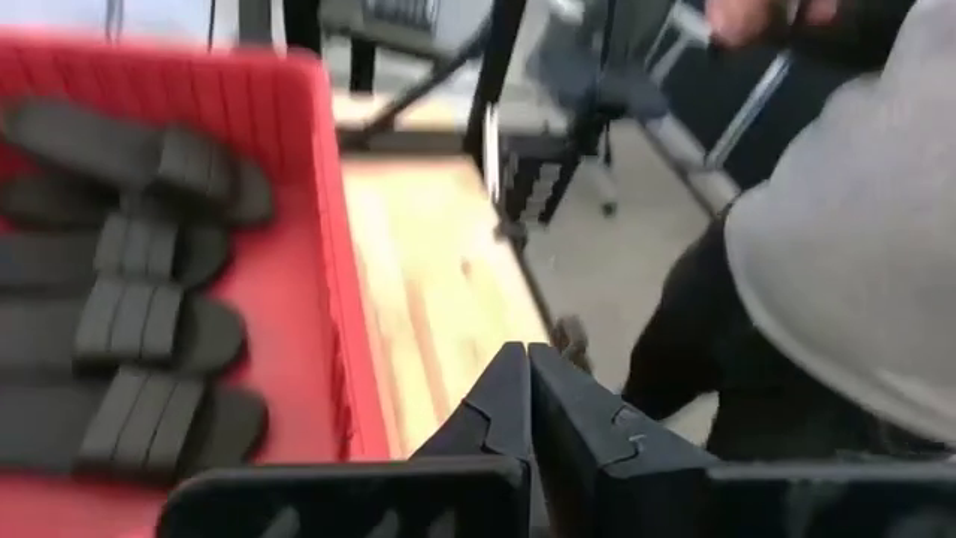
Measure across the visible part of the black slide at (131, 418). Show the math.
True size ≈ 9.3 cm
Endpoints: (126, 479), (136, 370)
Apparent size = √((136 - 126)² + (479 - 370)²) = 109 px
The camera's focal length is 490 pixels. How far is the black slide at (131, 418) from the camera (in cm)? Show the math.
Distance = focal length × true size / apparent size = 490 × 9.3 / 109 = 41.8 cm
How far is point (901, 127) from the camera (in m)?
0.508
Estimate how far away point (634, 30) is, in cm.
211.3
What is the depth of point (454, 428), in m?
0.067
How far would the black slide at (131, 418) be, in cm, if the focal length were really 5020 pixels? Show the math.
Distance = focal length × true size / apparent size = 5020 × 9.3 / 109 = 428.3 cm
